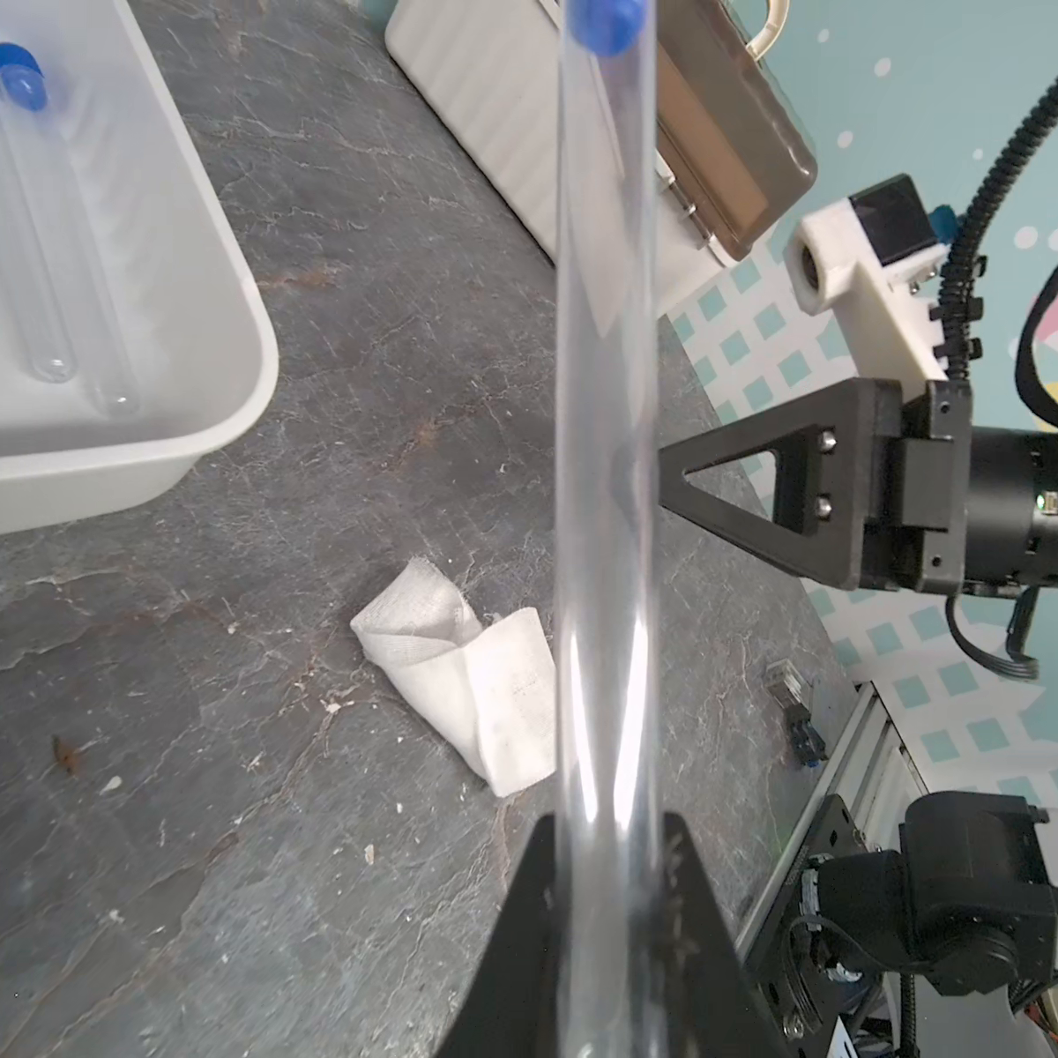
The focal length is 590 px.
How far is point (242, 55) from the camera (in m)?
0.37
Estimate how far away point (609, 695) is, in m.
0.07
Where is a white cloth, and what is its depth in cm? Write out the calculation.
Location: (474, 677)
Endpoints: (426, 720), (537, 612)
Size in pixels = √((537 - 426)² + (720 - 612)²) = 155 px
Real size ≈ 6.8 cm
Distance from the camera = focal length × real size / size in pixels = 590 × 6.8 / 155 = 25.9 cm
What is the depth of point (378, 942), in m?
0.22
